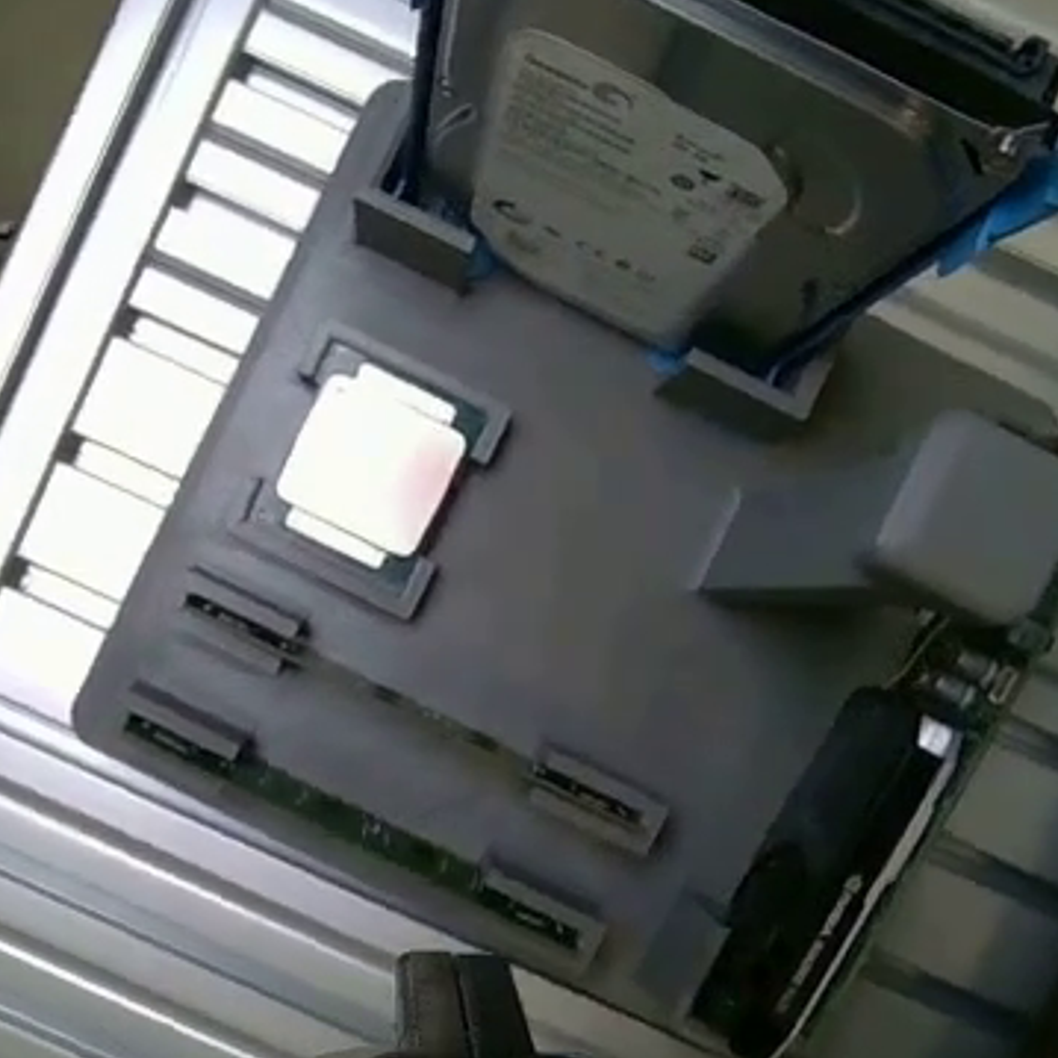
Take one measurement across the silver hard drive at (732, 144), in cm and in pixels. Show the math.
Physical span ≈ 10.8 cm
Edges: (434, 72), (987, 206)
Span in the image = √((987 − 434)² + (206 − 72)²) = 569 px
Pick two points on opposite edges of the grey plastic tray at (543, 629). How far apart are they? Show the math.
Physical span ≈ 17.1 cm
Edges: (382, 896), (645, 356)
Span in the image = √((645 − 382)² + (896 − 356)²) = 601 px
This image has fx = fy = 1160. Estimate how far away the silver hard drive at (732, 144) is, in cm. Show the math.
Depth = focal length × physical span / span in the image = 1160 × 10.8 / 569 = 22.0 cm
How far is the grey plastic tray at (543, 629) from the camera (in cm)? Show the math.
Depth = focal length × physical span / span in the image = 1160 × 17.1 / 601 = 33.0 cm
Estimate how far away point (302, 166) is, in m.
0.333
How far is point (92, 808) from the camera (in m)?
0.342
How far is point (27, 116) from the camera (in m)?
1.173
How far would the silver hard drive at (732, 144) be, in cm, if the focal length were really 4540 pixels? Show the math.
Depth = focal length × physical span / span in the image = 4540 × 10.8 / 569 = 86.2 cm
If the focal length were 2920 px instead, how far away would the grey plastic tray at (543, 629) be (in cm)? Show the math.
Depth = focal length × physical span / span in the image = 2920 × 17.1 / 601 = 83.1 cm
